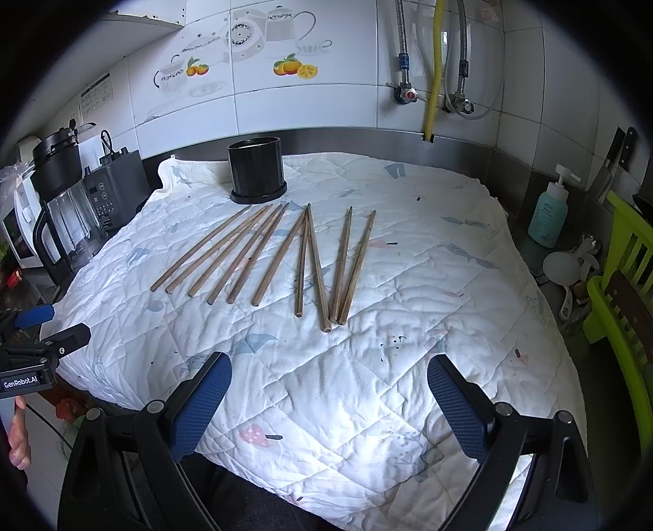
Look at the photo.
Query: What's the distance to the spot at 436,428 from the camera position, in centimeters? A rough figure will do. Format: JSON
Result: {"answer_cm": 17}
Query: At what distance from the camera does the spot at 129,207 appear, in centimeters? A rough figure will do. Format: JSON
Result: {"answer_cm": 43}
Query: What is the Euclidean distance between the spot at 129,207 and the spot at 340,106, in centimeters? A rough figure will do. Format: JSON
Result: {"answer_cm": 54}
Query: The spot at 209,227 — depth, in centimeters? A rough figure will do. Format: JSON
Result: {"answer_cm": 37}
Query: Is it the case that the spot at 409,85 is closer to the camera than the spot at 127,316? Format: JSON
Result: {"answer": false}
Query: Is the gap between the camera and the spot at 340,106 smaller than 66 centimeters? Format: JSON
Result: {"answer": true}
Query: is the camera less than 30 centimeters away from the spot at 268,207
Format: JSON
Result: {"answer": false}
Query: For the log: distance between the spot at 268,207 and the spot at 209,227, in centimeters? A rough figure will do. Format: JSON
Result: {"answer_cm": 11}
